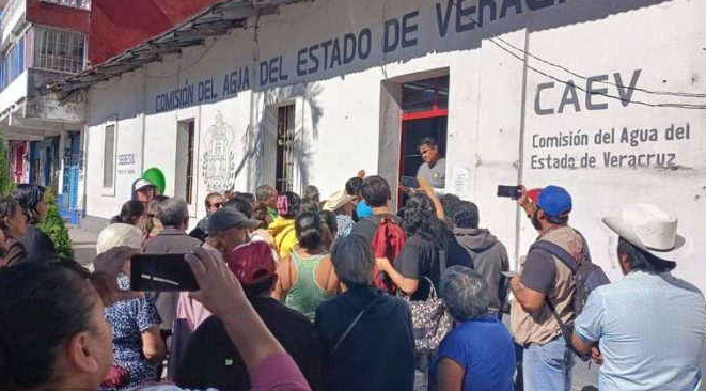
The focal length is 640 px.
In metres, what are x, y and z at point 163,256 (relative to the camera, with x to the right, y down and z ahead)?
(-0.45, 0.15, 1.52)

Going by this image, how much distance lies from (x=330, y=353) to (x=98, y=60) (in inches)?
674

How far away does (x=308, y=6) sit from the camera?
9427 mm

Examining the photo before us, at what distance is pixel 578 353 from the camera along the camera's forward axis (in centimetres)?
307

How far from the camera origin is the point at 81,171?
67.4 ft

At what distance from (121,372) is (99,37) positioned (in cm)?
1677

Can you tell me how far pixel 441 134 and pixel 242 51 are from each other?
16.9 ft

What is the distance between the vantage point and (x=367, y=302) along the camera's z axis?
2.82 m

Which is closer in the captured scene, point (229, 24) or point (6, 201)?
point (6, 201)

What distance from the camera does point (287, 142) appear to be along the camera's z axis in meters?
10.5

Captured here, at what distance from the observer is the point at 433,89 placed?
7611 mm

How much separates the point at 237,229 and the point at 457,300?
1.37 meters

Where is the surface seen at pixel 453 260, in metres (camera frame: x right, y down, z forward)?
(0.67, 0.43, 4.23)

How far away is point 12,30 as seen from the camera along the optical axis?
21.1 m

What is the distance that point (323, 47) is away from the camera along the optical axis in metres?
9.14

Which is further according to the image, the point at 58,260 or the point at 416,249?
the point at 416,249

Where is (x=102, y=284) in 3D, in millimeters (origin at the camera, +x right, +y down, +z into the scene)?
(-702, 249, 1782)

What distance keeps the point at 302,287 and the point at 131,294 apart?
1.84m

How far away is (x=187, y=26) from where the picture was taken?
10.4 m

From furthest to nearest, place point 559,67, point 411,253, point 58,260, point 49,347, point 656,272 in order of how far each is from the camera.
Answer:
point 559,67 → point 411,253 → point 656,272 → point 58,260 → point 49,347

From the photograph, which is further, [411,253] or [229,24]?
[229,24]

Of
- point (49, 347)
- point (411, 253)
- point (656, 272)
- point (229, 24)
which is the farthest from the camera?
point (229, 24)

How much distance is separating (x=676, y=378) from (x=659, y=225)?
2.10 feet
